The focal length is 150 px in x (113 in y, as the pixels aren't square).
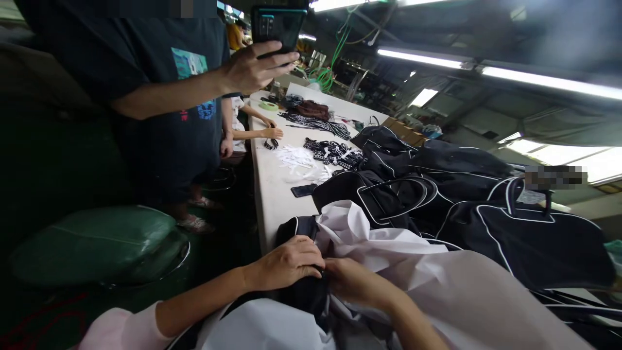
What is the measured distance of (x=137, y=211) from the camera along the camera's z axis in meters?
0.64

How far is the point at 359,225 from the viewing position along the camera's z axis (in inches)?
13.76

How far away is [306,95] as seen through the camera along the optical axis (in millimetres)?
1744

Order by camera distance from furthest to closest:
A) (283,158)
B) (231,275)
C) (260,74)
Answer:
(283,158) → (260,74) → (231,275)

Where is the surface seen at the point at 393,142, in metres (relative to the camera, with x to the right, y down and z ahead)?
(0.703, -0.358, 1.311)

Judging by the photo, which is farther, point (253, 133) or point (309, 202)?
point (253, 133)

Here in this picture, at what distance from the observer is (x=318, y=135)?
4.528 feet

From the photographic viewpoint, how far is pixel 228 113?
2.284 ft

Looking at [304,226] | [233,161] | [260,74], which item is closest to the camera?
[260,74]

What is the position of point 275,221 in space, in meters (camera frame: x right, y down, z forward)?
(-0.146, 0.256, 0.612)

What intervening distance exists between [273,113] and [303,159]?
2.878 ft

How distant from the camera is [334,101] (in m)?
2.01

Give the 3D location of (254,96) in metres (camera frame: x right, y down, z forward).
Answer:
(-0.641, -1.135, 1.682)

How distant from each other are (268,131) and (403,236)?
0.90 metres

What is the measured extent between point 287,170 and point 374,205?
0.54m

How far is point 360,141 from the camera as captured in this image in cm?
158.0

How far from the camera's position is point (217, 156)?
757 mm

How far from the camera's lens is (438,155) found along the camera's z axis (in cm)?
69.6

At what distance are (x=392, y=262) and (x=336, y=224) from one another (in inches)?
5.79

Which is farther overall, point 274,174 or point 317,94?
point 317,94

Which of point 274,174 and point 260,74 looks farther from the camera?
point 274,174

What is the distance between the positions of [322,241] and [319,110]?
1669mm

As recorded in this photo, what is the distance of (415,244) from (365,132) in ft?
4.80
